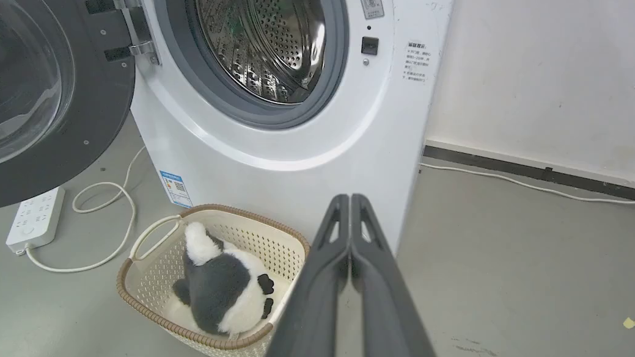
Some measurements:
Is pixel x=27, y=317 more in the foreground than the power strip at x=32, y=219? Format: JSON Answer: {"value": true}
How far does the camera sit from pixel x=57, y=77 (millimeters)? No need to be exact. Format: JSON Answer: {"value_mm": 484}
I need the actual distance from pixel x=440, y=155 to the power strip at x=32, y=219, not the on-screen one. (Unit: millimeters) No need to be exact. Format: JSON Answer: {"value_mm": 1214}
